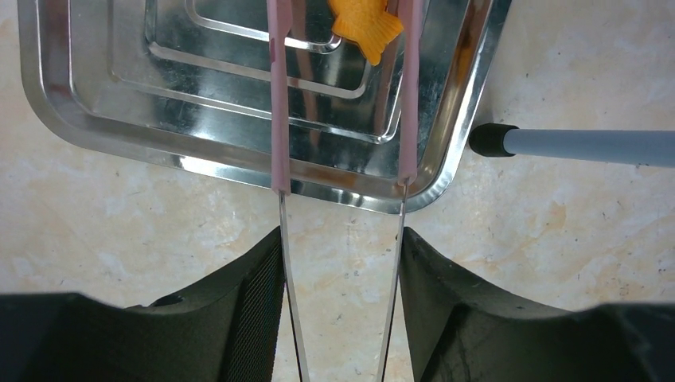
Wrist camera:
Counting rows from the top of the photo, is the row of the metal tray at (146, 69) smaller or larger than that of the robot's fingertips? smaller
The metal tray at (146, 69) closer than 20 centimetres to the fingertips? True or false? true
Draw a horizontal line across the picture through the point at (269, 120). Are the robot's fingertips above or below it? below
